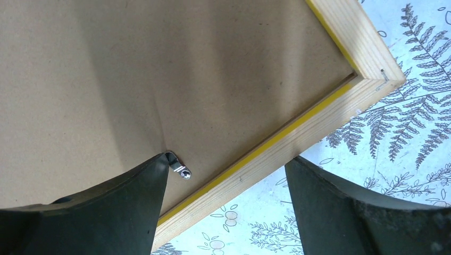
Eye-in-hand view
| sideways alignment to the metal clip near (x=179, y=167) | Left: 3.1 cm. |
